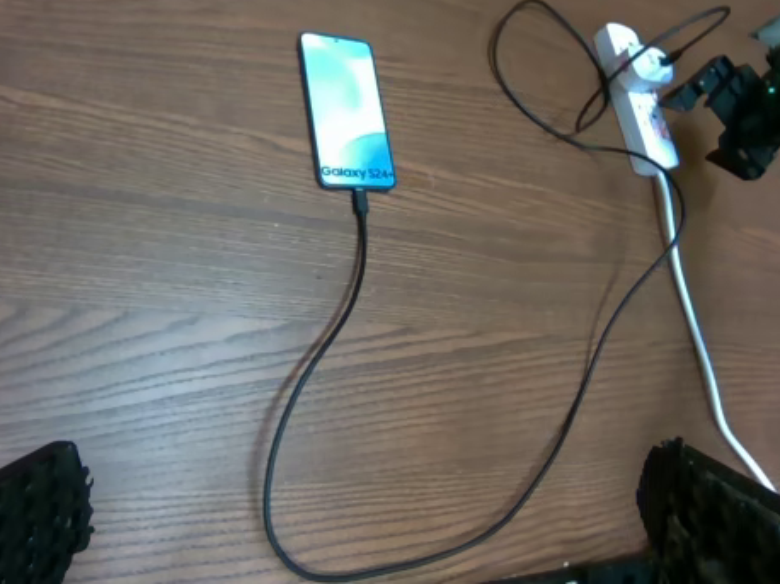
Operator: Advance the TCP 26 centimeters along its approach direction: would it remain short of the phone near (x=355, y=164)? Answer yes or no.
Robot: Yes
